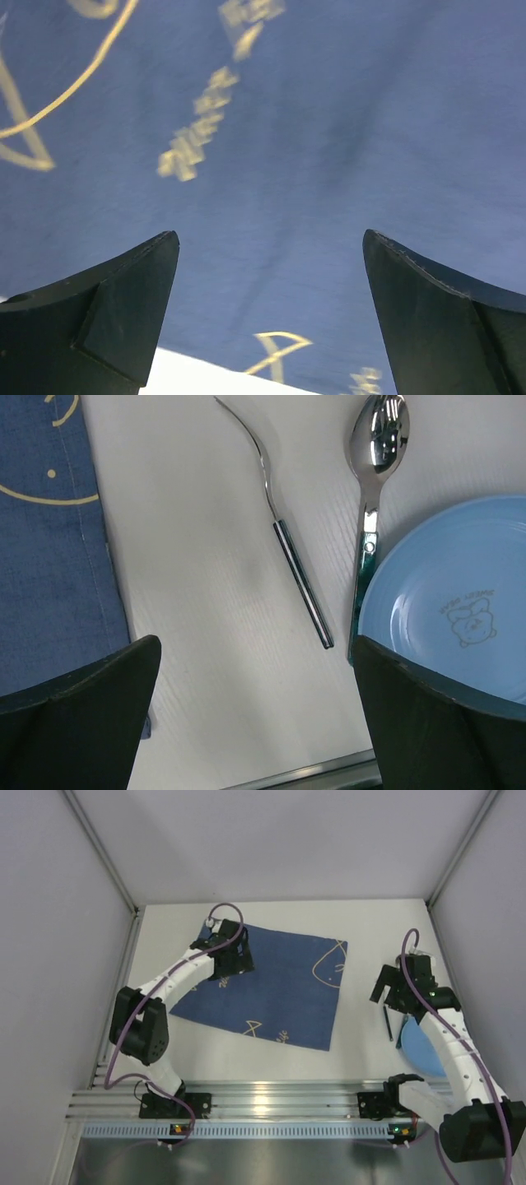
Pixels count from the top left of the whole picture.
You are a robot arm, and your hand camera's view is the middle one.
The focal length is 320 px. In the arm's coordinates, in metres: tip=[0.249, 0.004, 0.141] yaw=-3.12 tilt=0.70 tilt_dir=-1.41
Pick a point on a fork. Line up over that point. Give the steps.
Fork: pixel (296, 572)
Spot straight below the gripper: (273, 592)
Error right in the picture ≈ 0.018 m
Error up in the picture ≈ 0.019 m
Picture right, in the arm's axes = (cos(yaw), sin(yaw)) = (cos(-3.12), sin(-3.12)) = (-1.000, -0.022)
Picture up, in the arm's axes = (-sin(yaw), cos(yaw)) = (0.022, -1.000)
Move = error right × picture right + error up × picture up = 0.018 × (-1.000, -0.022) + 0.019 × (0.022, -1.000) = (-0.018, -0.019) m
Goal = tip + move = (0.249, 0.004) + (-0.018, -0.019) = (0.231, -0.015) m
Length of the move = √((-0.018)² + (-0.019)²) = 0.026 m
Lined up before the move (within 0.02 m)? 0.026 ≥ 0.02, so no
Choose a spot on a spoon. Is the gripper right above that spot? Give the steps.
Spoon: pixel (378, 445)
Spot straight below the gripper: (273, 592)
Error right in the picture ≈ 0.073 m
Error up in the picture ≈ 0.111 m
Picture right, in the arm's axes = (cos(yaw), sin(yaw)) = (cos(-3.12), sin(-3.12)) = (-1.000, -0.022)
Picture up, in the arm's axes = (-sin(yaw), cos(yaw)) = (0.022, -1.000)
Move = error right × picture right + error up × picture up = 0.073 × (-1.000, -0.022) + 0.111 × (0.022, -1.000) = (-0.071, -0.113) m
Goal = tip + move = (0.249, 0.004) + (-0.071, -0.113) = (0.178, -0.109) m
Length of the move = √((-0.071)² + (-0.113)²) = 0.133 m
Lined up (within 0.02 m)? 0.133 ≥ 0.02, so no
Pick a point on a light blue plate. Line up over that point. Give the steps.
Light blue plate: pixel (460, 617)
Spot straight below the gripper: (273, 592)
Error right in the picture ≈ 0.155 m
Error up in the picture ≈ -0.015 m
Picture right, in the arm's axes = (cos(yaw), sin(yaw)) = (cos(-3.12), sin(-3.12)) = (-1.000, -0.022)
Picture up, in the arm's axes = (-sin(yaw), cos(yaw)) = (0.022, -1.000)
Move = error right × picture right + error up × picture up = 0.155 × (-1.000, -0.022) + (-0.015) × (0.022, -1.000) = (-0.155, 0.012) m
Goal = tip + move = (0.249, 0.004) + (-0.155, 0.012) = (0.094, 0.016) m
Length of the move = √((-0.155)² + 0.012²) = 0.155 m
Lined up before the move (within 0.02 m)? 0.155 ≥ 0.02, so no
